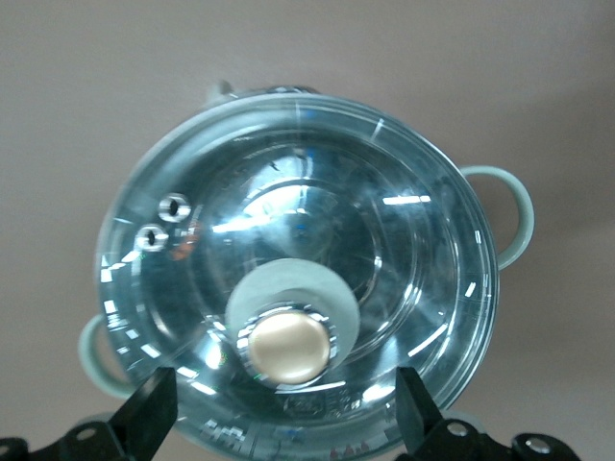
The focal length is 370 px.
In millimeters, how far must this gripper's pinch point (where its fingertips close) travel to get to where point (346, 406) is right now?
125

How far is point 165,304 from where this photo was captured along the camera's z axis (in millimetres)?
255

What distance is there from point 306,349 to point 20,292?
13.96 inches

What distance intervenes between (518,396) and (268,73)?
415mm

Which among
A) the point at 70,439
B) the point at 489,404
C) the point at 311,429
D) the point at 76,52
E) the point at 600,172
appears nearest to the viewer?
the point at 70,439

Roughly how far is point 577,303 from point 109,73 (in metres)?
0.50

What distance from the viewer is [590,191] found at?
1.150 ft

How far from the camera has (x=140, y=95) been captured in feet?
1.09

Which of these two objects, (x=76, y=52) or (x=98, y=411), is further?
(x=98, y=411)

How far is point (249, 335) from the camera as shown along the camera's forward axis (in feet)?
0.56

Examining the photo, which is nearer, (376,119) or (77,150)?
(376,119)

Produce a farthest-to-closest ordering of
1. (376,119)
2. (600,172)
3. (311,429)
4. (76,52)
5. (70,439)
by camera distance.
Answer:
(600,172) → (76,52) → (311,429) → (376,119) → (70,439)

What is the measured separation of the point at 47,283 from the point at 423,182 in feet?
1.22

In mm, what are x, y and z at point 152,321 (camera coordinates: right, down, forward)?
(-107, 59, 251)

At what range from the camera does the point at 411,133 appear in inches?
8.45

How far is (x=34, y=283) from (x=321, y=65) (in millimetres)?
352

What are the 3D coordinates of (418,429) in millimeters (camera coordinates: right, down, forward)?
(34, 61, 116)

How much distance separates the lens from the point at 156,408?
0.428 feet

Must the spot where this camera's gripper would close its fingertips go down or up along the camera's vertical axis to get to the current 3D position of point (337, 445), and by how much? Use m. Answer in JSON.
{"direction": "down", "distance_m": 0.082}

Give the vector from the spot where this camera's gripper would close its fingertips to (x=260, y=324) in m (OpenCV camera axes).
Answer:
(-0.012, -0.021, 0.006)

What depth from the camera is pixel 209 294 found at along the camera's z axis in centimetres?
27.0

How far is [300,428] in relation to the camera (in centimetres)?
26.6

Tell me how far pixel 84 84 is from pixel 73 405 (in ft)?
1.09

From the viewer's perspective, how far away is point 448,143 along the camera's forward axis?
34.2 centimetres

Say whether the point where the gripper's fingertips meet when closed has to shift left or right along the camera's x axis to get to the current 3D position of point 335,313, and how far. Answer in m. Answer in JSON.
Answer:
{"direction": "right", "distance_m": 0.023}

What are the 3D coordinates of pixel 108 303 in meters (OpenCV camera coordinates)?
(-0.126, 0.043, 0.231)

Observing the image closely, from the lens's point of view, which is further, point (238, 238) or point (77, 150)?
point (77, 150)
